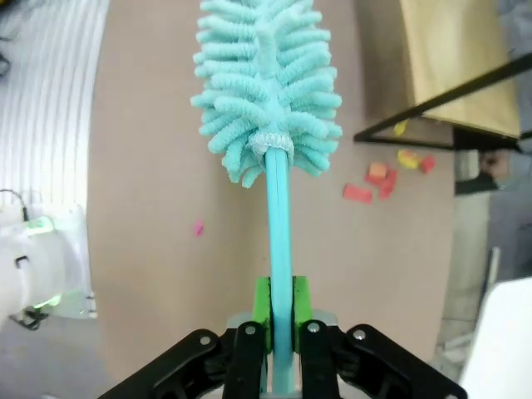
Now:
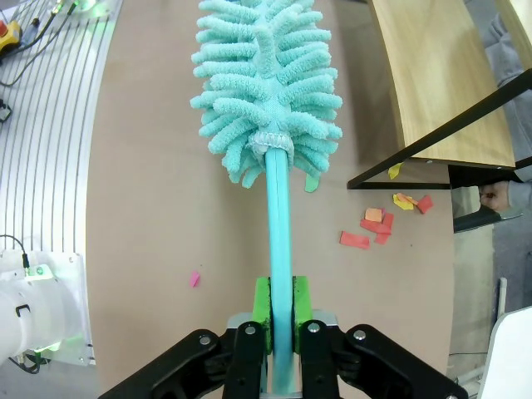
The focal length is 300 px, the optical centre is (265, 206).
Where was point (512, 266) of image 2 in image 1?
[505, 236]
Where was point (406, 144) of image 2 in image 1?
[416, 100]
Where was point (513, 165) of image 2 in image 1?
[517, 134]
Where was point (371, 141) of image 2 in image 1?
[377, 97]
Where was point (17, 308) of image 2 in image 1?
[17, 260]
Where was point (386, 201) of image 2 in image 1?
[391, 157]
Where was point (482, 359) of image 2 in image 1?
[470, 327]
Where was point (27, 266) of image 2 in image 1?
[26, 220]
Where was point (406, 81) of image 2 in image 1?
[418, 39]
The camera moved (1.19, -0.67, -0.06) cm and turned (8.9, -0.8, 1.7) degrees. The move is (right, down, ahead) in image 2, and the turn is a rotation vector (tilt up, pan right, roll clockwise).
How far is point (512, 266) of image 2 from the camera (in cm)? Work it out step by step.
In image 1: (505, 236)
Lens distortion: too large to triangulate
Estimated depth ≈ 135.2 cm
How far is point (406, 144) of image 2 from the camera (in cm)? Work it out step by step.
In image 1: (416, 100)
Lens distortion: too large to triangulate
Estimated depth ≈ 28.4 cm
